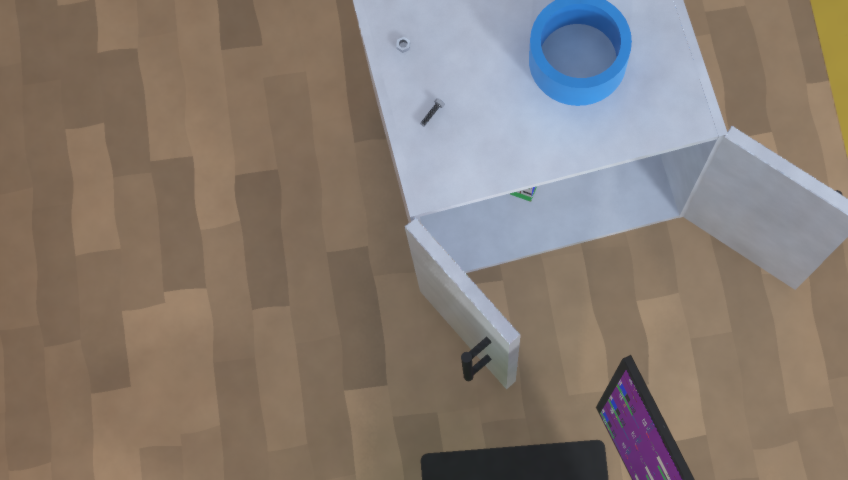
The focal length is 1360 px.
Judging by eye, the point at (694, 0) is 5.5 feet from the camera.
The point at (616, 170) is at a depth of 5.3 feet.
The distance of the point at (454, 212) from the point at (769, 275) is about 1.2 feet.
